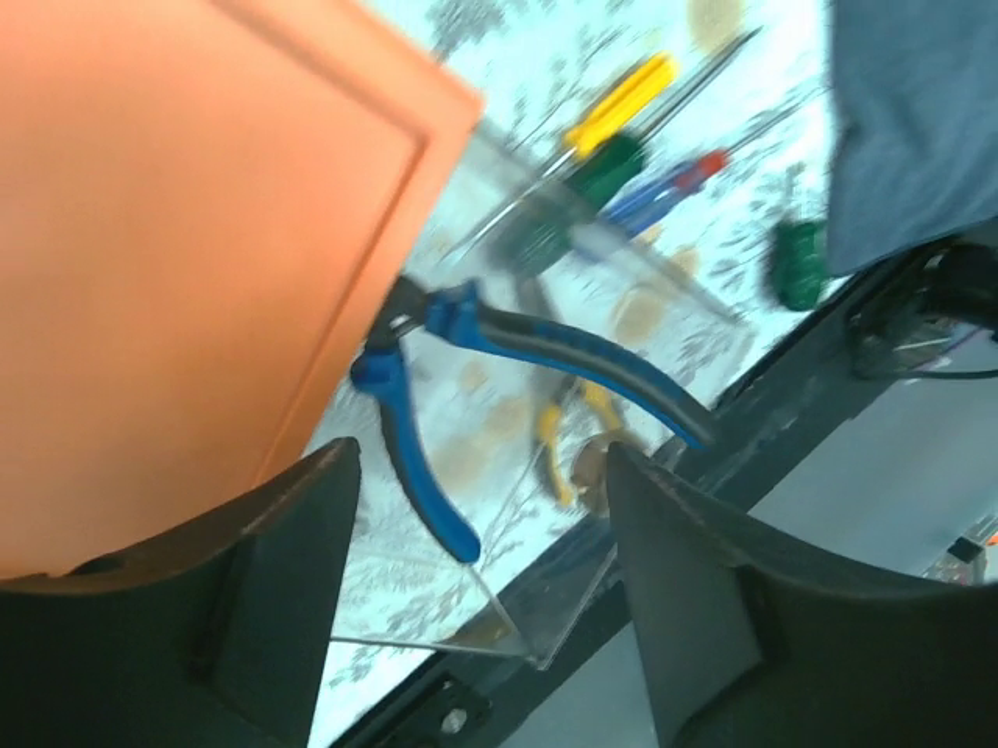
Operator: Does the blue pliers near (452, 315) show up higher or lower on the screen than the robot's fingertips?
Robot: Higher
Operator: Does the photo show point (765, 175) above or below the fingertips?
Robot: Above
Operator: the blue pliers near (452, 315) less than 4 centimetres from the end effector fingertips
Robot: No
